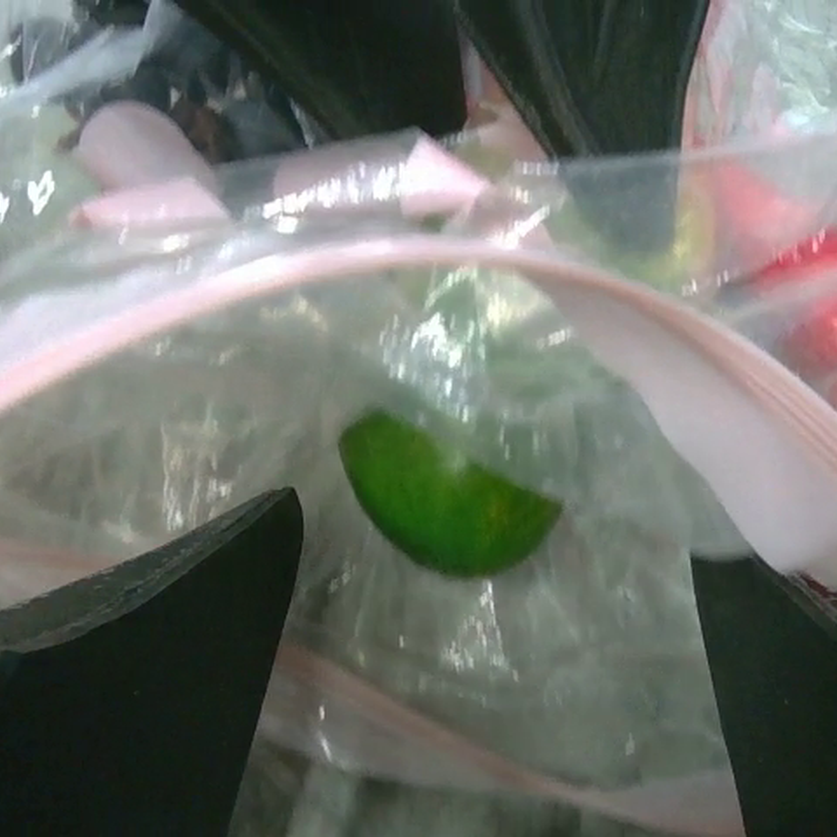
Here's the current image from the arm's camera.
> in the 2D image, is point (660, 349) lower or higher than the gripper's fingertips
Higher.
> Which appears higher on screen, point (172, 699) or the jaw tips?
The jaw tips.
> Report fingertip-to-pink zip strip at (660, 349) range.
About 63 millimeters.
